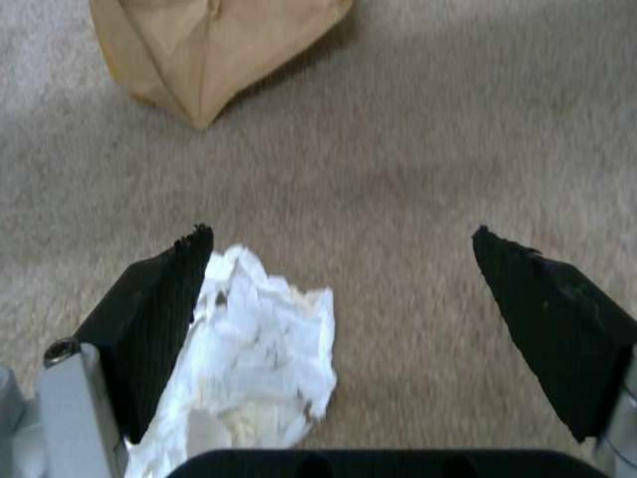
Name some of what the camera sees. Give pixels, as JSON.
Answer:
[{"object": "tissue", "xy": [259, 358]}]

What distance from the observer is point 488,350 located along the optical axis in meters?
0.147

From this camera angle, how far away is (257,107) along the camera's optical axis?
0.216m

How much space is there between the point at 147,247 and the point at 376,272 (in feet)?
0.475

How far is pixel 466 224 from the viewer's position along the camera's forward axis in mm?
166

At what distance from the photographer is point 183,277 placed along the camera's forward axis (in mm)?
98

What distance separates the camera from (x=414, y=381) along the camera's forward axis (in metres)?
0.149

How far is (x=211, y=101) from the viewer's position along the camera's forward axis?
0.683ft

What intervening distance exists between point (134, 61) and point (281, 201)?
0.110 m

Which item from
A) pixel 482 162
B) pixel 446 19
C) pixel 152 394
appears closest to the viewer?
pixel 152 394

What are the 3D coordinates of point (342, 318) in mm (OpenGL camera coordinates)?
(12, -30, -166)

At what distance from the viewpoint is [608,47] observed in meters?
0.177

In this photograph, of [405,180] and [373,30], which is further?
[373,30]

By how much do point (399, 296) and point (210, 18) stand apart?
159 millimetres

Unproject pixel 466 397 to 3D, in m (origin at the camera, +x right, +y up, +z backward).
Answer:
(0.066, -0.053, -0.143)

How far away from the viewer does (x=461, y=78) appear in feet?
0.621

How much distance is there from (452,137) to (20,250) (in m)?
0.290
